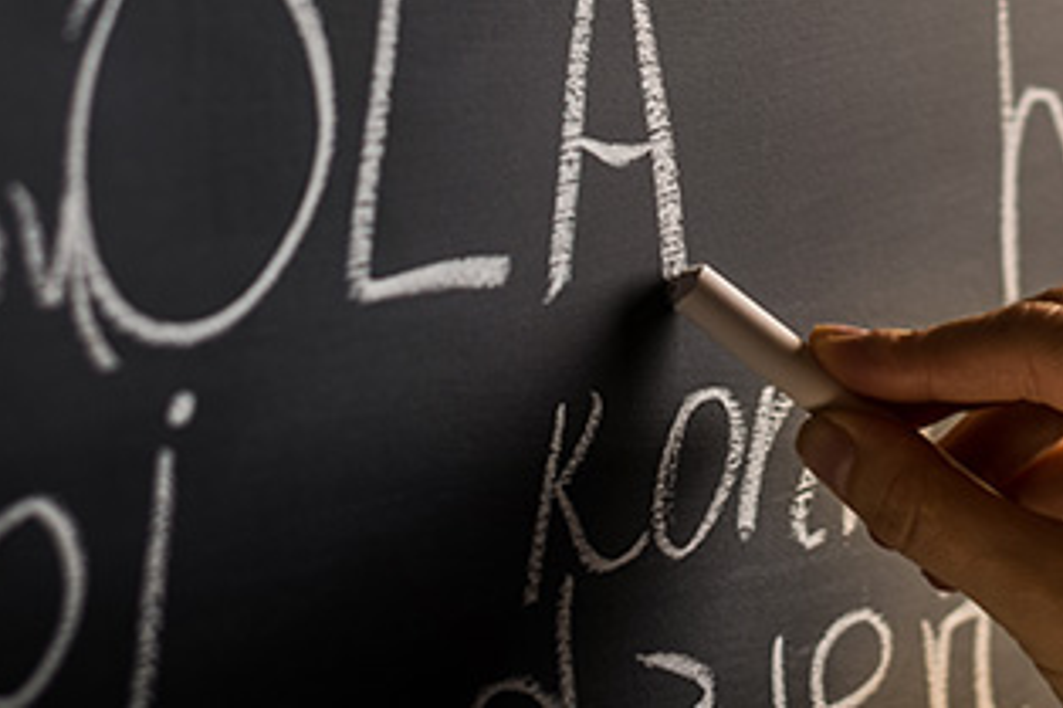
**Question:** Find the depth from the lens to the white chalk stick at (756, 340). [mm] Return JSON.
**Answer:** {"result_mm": 646}

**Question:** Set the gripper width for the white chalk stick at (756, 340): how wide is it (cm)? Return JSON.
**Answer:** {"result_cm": 1.1}

